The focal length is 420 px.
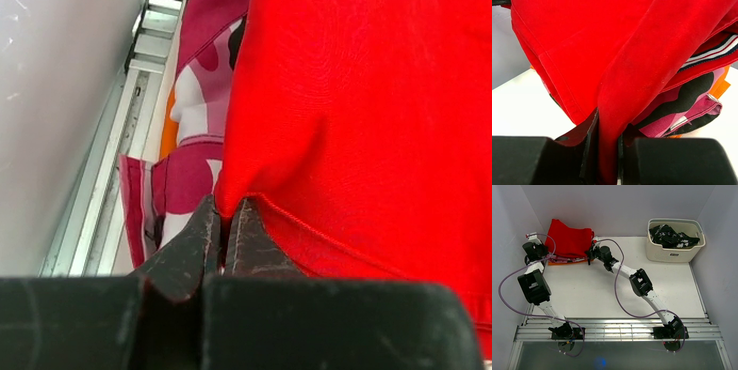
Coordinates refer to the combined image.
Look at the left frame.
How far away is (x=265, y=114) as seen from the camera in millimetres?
155

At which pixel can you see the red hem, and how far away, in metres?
(384, 266), 0.195 metres

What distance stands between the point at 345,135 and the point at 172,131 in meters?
0.153

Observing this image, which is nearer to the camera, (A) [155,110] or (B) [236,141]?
(B) [236,141]

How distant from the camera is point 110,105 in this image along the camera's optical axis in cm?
35.5

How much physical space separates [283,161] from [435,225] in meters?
0.107

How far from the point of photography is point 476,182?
0.790 feet

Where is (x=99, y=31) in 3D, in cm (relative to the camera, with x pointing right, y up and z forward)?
(-11.1, 11.6, 31.0)

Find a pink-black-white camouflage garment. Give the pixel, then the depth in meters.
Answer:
[197,103], 0.265 meters

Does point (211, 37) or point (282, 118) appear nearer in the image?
point (282, 118)

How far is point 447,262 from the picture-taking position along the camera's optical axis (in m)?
0.220

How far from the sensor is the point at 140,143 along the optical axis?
336 millimetres

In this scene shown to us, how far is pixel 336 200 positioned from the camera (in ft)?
0.613

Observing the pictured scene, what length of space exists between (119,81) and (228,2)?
5.44 inches

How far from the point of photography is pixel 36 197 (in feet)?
0.870

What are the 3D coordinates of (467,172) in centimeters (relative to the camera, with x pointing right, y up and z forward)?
(12.9, 0.7, 24.1)

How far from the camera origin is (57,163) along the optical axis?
28.7cm

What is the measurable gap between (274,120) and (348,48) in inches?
2.69

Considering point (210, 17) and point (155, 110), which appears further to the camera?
point (155, 110)
